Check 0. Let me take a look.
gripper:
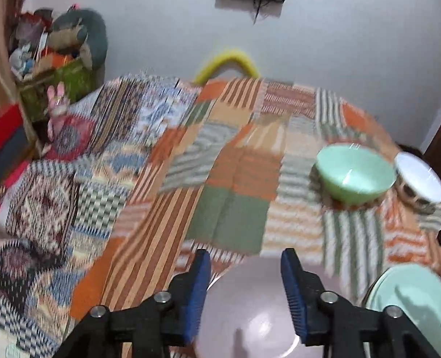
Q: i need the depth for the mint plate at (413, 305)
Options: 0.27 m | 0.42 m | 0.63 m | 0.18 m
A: 0.18 m
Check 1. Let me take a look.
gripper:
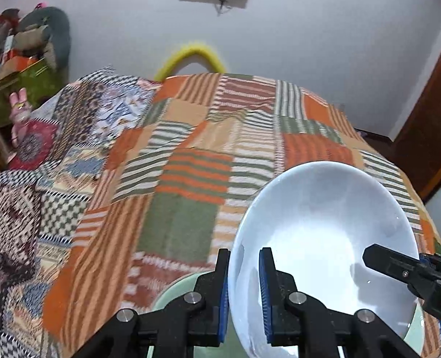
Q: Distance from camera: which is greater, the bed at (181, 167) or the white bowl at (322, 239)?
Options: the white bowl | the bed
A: the bed
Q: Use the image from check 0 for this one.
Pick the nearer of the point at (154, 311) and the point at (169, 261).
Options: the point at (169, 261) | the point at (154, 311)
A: the point at (154, 311)
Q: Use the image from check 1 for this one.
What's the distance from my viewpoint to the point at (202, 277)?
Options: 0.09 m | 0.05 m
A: 0.09 m
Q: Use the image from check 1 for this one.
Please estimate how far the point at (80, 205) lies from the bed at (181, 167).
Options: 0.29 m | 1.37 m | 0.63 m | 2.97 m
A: 0.29 m
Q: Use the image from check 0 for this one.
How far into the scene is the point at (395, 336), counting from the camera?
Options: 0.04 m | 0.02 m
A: 0.04 m
